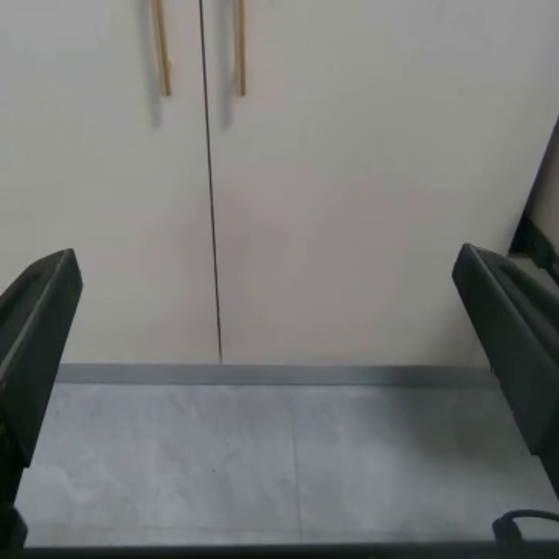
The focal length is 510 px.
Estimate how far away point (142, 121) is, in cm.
59.7
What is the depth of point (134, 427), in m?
0.92
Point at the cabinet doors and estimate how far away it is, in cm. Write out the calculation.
Location: (359, 157)
Edges: (213, 183), (531, 183)
Size in pixels = 531 − 213 = 318 px
True size ≈ 40.3 cm
Distance from the camera = focal length × true size ÷ size in pixels = 510 × 40.3 ÷ 318 = 64.6 cm
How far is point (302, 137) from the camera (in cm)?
60.4
